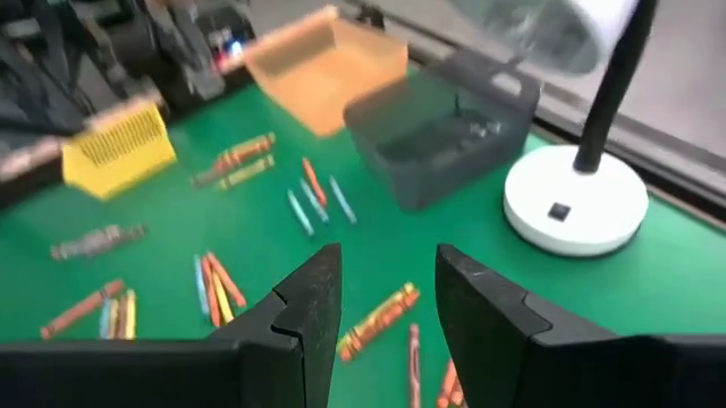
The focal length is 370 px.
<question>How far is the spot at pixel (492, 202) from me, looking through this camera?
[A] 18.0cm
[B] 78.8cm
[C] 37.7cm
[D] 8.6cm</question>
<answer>C</answer>
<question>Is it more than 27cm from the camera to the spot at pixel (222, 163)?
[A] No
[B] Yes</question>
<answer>B</answer>
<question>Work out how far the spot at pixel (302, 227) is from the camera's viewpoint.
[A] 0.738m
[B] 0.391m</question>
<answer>B</answer>
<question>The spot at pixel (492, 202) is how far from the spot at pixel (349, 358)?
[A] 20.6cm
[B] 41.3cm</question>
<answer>A</answer>
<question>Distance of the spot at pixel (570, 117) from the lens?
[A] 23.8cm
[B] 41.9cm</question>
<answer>B</answer>
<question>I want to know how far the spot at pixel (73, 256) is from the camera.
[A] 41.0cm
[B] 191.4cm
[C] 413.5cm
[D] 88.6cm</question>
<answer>A</answer>
